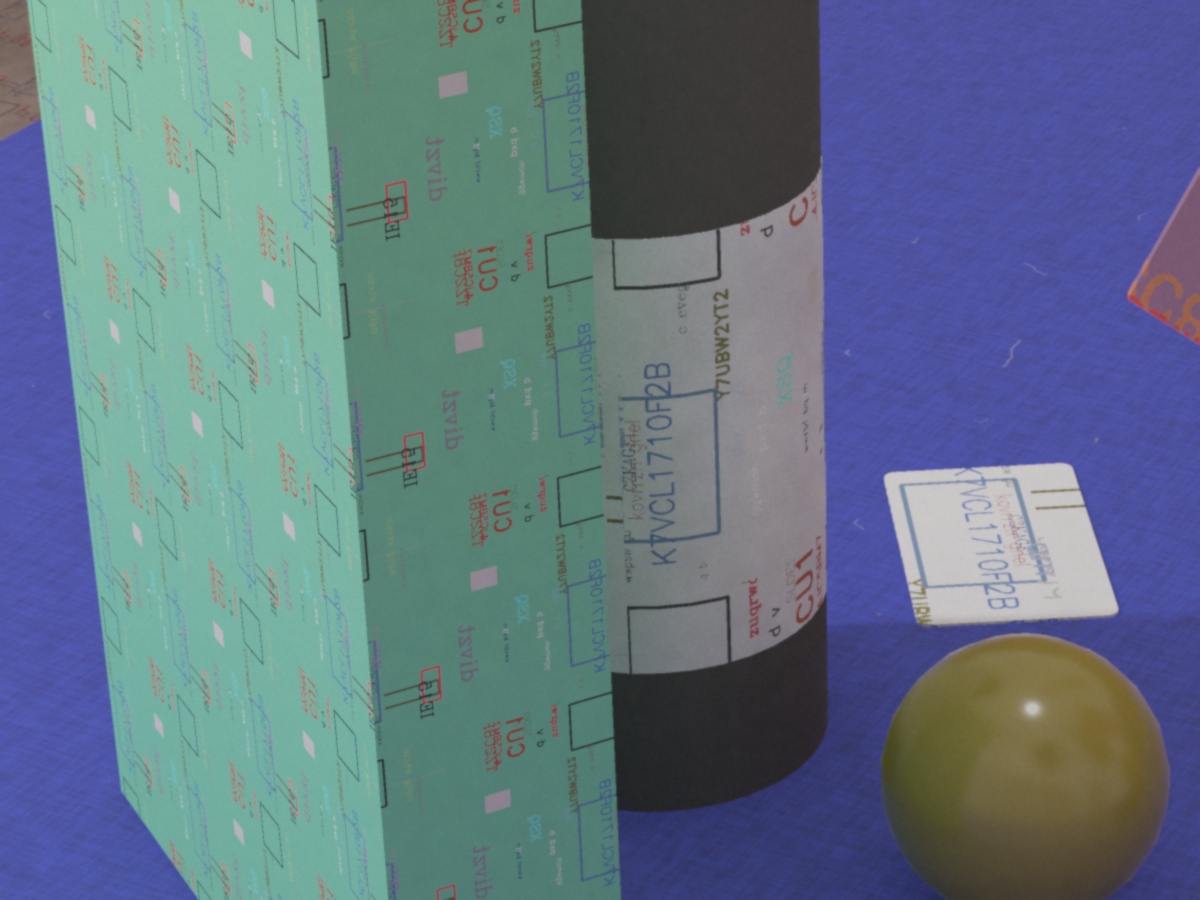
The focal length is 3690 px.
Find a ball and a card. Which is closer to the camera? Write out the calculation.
Ball: pixel (1024, 773), depth ≈ 82.3 cm
Card: pixel (998, 546), depth ≈ 101.8 cm
Depths: 82.3 < 101.8
Answer: ball
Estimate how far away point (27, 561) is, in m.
1.03
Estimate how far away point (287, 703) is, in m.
0.78
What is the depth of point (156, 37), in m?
0.75
